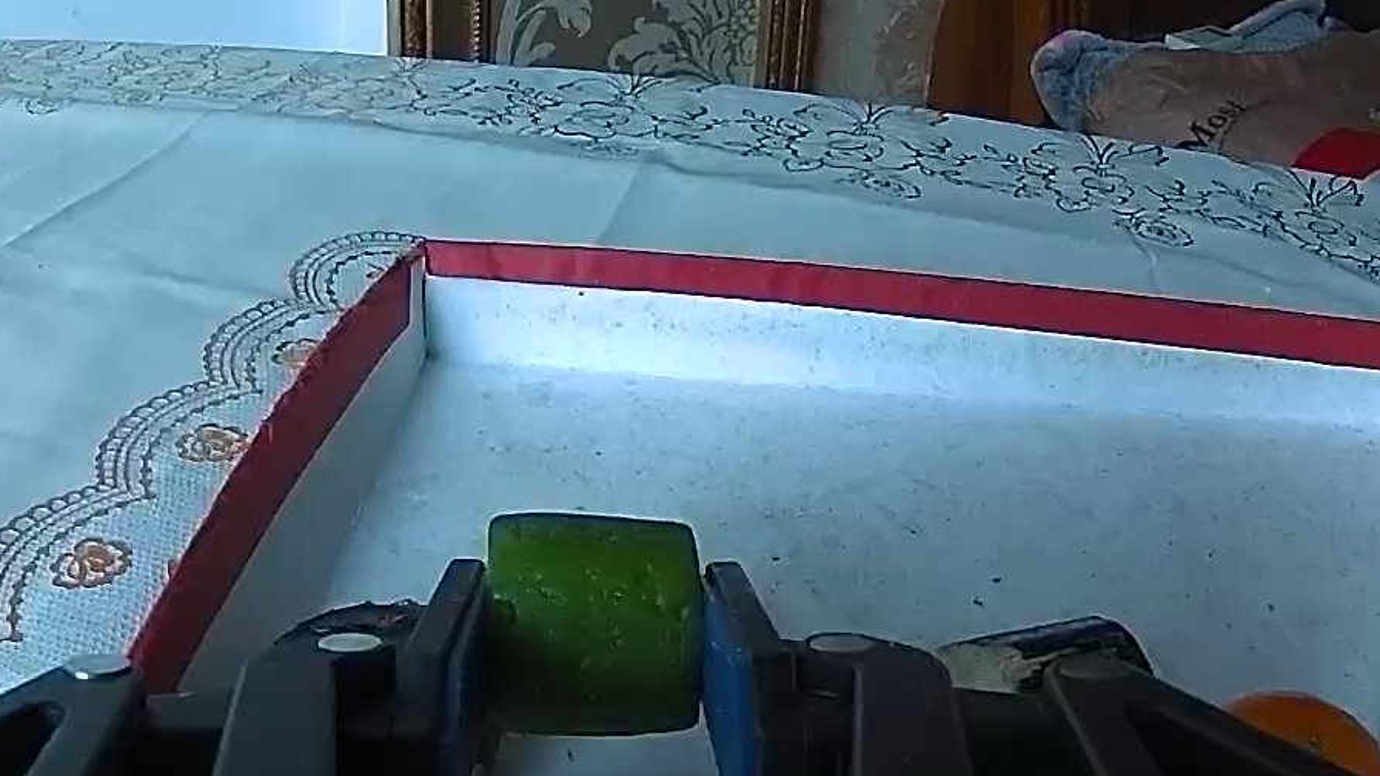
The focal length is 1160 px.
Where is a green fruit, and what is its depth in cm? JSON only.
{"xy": [589, 619], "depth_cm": 13.9}
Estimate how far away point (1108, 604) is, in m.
0.234
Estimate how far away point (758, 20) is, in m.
1.033
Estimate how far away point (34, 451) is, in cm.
26.9
